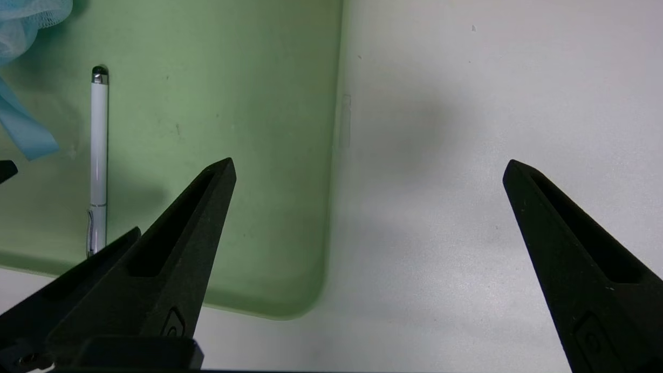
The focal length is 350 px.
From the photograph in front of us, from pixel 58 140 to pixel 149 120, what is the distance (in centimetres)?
7.6

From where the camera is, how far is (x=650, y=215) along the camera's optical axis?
18.3cm

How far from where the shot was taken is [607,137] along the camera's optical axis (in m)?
0.182

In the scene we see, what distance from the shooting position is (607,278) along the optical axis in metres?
0.070

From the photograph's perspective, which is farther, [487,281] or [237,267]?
[237,267]

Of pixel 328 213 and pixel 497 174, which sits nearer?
pixel 497 174

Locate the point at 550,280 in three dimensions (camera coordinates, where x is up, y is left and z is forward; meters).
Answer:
(-0.024, -0.056, 0.088)

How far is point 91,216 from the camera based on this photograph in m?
0.244

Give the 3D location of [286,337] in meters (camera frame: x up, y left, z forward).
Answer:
(-0.104, 0.031, 0.241)

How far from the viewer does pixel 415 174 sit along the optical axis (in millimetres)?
205

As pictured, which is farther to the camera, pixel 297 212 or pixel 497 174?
pixel 297 212

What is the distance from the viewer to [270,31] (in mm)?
207

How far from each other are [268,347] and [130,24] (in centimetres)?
23.3

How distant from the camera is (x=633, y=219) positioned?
18.5 cm

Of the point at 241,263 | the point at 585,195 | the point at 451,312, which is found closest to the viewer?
the point at 585,195

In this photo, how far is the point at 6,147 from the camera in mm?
261

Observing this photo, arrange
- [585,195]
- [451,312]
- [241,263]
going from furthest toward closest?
[241,263], [451,312], [585,195]

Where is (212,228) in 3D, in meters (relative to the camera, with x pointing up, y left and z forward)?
(-0.012, 0.034, 0.100)

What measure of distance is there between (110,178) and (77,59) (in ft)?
0.268

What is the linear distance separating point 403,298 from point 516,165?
135 millimetres

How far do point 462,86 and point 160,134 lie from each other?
19.1 cm

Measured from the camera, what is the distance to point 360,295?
0.225m

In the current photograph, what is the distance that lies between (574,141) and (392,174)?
0.099 m
